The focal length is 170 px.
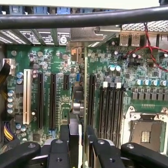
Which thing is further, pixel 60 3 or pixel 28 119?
pixel 28 119

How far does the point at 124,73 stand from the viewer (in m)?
0.279

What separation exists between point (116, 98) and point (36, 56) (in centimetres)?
14.5

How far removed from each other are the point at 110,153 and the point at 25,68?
0.205 m

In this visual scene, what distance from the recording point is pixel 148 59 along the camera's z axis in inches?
11.07

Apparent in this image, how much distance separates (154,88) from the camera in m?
0.286

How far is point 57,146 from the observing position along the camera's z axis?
10.4 cm

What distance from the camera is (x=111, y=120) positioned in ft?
0.917

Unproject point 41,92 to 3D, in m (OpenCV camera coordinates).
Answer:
(-0.067, 0.013, 0.256)

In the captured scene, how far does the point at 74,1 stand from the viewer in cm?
11.4

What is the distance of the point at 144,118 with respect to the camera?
0.287 meters

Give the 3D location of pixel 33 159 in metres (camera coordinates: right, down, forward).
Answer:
(-0.029, 0.044, 0.093)

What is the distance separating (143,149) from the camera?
0.106m

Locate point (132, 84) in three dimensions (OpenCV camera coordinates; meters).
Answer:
(0.078, 0.001, 0.282)

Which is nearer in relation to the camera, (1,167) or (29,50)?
(1,167)

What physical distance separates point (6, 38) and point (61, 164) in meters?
0.179

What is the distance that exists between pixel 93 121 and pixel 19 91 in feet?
0.424

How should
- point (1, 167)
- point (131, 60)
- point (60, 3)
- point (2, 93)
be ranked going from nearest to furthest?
point (1, 167), point (60, 3), point (2, 93), point (131, 60)

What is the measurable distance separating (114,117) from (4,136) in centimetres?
17.4

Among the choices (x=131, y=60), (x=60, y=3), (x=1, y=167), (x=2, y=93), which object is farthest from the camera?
(x=131, y=60)

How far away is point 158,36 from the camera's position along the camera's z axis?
0.253 m

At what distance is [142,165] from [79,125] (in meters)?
0.058
